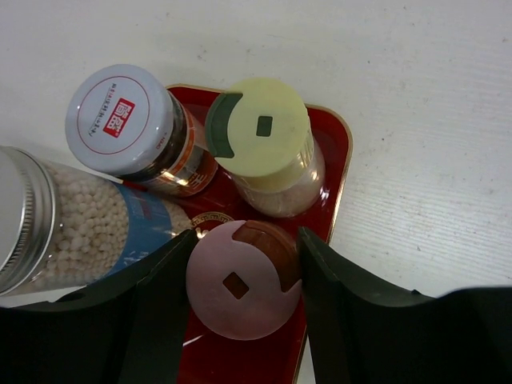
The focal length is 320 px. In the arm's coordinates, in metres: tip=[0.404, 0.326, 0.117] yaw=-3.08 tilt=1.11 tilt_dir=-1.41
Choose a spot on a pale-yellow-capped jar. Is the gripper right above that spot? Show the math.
Pale-yellow-capped jar: pixel (260, 139)
Going straight down, the gripper lands at: (246, 235)
Gap right in the image ≈ 0.011 m
Gap up in the image ≈ 0.038 m
Image right, in the arm's axes = (cos(yaw), sin(yaw)) = (cos(-3.08), sin(-3.08)) = (-0.998, -0.062)
Image up, in the arm's axes = (-sin(yaw), cos(yaw)) = (0.062, -0.998)
Move = gap right × image right + gap up × image up = 0.011 × (-0.998, -0.062) + 0.038 × (0.062, -0.998) = (-0.009, -0.039) m
New position = tip + move = (0.404, 0.326) + (-0.009, -0.039) = (0.395, 0.287) m
Distance to move = √((-0.009)² + (-0.039)²) = 0.040 m
Lined up (within 0.02 m)? 0.040 ≥ 0.02, so no
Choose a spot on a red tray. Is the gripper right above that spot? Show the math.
Red tray: pixel (214, 359)
Going straight down, the gripper lands at: (246, 235)
Gap right in the image ≈ -0.048 m
Gap up in the image ≈ -0.080 m
Image right, in the arm's axes = (cos(yaw), sin(yaw)) = (cos(-3.08), sin(-3.08)) = (-0.998, -0.062)
Image up, in the arm's axes = (-sin(yaw), cos(yaw)) = (0.062, -0.998)
Move = gap right × image right + gap up × image up = -0.048 × (-0.998, -0.062) + (-0.080) × (0.062, -0.998) = (0.043, 0.083) m
New position = tip + move = (0.404, 0.326) + (0.043, 0.083) = (0.447, 0.409) m
Distance to move = √(0.043² + 0.083²) = 0.093 m
Lined up (within 0.02 m)? 0.093 ≥ 0.02, so no
